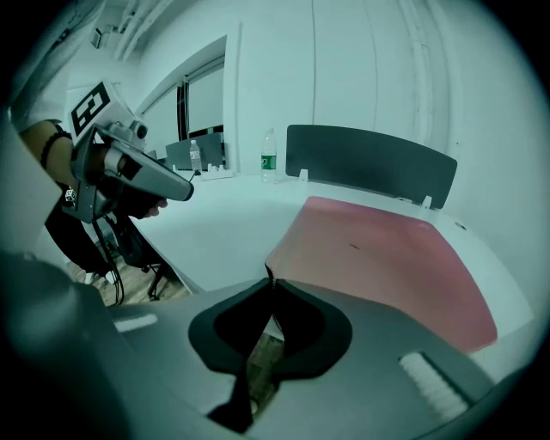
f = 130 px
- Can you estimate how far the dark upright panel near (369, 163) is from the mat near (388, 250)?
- 414 mm.
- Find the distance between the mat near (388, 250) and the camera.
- 198 mm.
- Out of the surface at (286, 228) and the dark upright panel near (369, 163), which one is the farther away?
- The dark upright panel near (369, 163).
